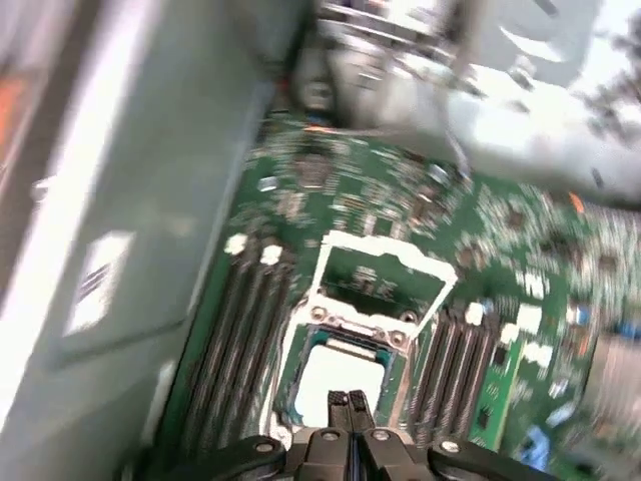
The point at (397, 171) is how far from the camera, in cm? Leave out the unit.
23.8
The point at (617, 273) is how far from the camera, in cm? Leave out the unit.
23.0
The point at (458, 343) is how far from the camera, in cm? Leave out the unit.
22.4
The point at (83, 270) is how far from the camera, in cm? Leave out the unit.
11.5
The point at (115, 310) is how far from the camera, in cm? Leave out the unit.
14.1
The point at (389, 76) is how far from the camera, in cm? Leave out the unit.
25.9
